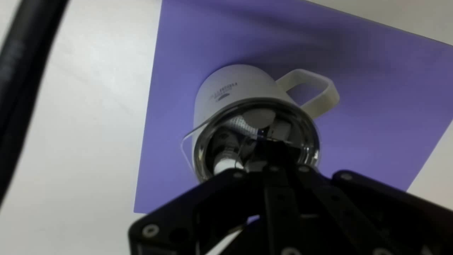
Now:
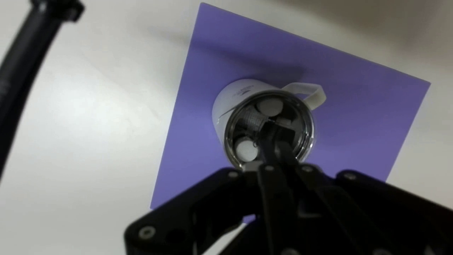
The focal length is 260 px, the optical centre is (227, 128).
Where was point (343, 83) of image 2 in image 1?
[367, 65]
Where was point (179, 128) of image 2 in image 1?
[157, 124]
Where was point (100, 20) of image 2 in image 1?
out of view
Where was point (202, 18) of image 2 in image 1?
out of view
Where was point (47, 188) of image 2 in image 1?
[16, 191]
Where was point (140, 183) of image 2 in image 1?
[118, 185]
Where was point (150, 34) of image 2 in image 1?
[105, 8]
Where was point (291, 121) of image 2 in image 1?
[288, 135]
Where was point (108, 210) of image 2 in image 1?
[87, 211]
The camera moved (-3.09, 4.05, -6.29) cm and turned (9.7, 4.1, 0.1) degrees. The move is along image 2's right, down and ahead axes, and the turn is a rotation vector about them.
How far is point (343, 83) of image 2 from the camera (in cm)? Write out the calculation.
In image 1: (367, 65)
Lens distortion: small
Corrected for the turn = (367, 65) rotated by (-9.7, -4.1, -0.1) degrees = (341, 111)
Shift in y = 111 - 83 = 28 px
Pixels from centre = 111 - 128 = -17 px
Depth = (focal length × move down - pixels from centre × move ahead) / shift = (260 × 4.05 - (-17) × (-6.29)) / 28 = (1053 - 106.93) / 28 = 946.07 / 28 = 33.8 cm
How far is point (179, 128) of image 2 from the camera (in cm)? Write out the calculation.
In image 1: (157, 124)
Lens distortion: small
Corrected for the turn = (157, 124) rotated by (-9.7, -4.1, -0.1) degrees = (136, 169)
Shift in x = 136 - 179 = -43 px
Pixels from centre = 136 - 227 = -91 px
Depth = (focal length × move right - pixels from centre × move ahead) / shift = (260 × (-3.09) - (-91) × (-6.29)) / (-43) = (-803.4 - 572.39) / (-43) = -1375.79 / (-43) = 32.0 cm
